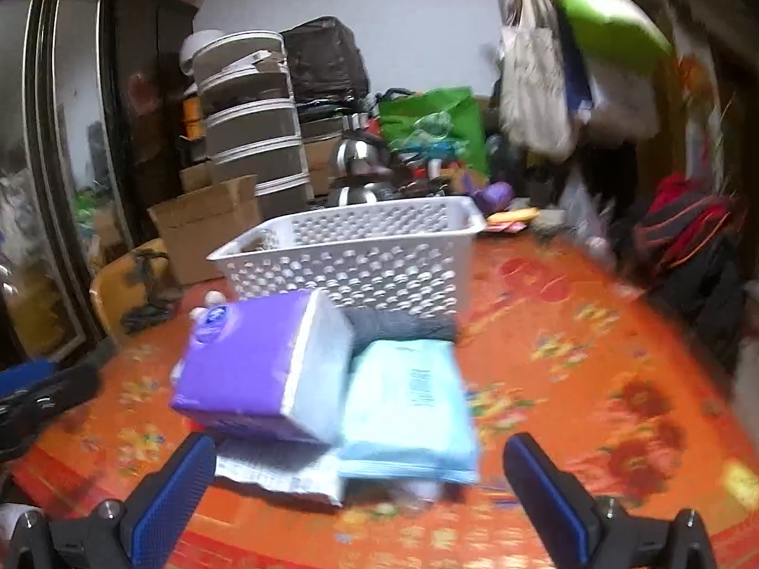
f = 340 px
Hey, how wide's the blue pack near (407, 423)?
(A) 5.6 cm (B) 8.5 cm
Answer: B
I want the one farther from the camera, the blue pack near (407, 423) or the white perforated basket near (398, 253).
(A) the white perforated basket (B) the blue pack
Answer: A
